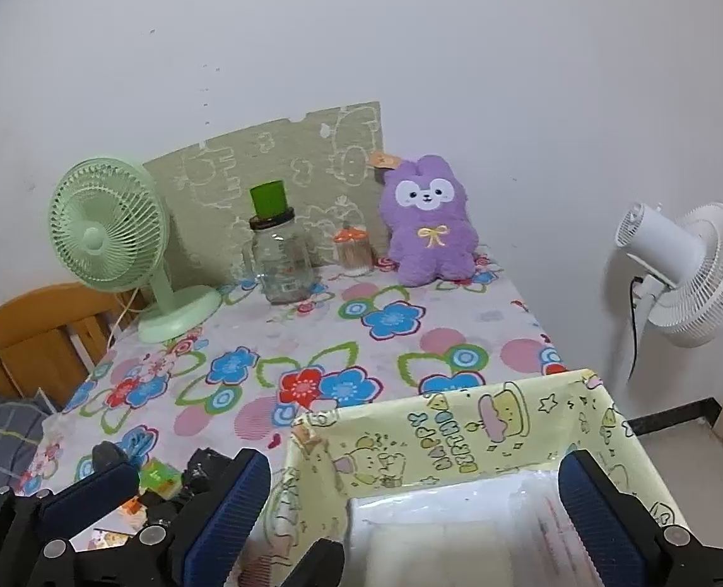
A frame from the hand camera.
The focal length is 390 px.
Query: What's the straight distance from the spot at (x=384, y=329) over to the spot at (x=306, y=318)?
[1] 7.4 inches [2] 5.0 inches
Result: 2
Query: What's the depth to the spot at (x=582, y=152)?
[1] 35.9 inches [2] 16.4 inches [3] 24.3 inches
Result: 3
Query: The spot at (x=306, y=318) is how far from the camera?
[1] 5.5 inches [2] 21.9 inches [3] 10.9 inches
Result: 2
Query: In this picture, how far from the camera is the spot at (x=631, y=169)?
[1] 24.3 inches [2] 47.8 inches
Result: 1
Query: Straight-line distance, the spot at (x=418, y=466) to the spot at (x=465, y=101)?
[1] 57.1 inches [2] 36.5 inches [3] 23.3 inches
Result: 3
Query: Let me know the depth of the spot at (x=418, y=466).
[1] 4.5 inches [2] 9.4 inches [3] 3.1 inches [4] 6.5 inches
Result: 2
